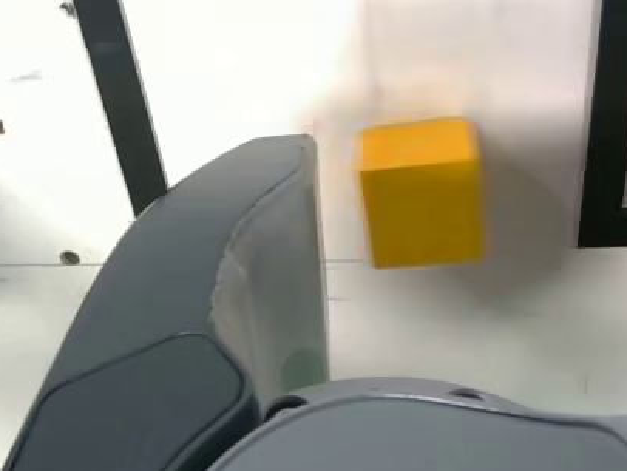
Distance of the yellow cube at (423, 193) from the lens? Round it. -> 20 centimetres
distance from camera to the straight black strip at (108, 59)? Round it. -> 23 centimetres
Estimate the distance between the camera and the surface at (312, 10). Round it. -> 21 centimetres
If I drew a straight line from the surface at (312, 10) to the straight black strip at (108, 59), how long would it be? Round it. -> 8 centimetres
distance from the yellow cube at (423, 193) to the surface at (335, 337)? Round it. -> 11 centimetres
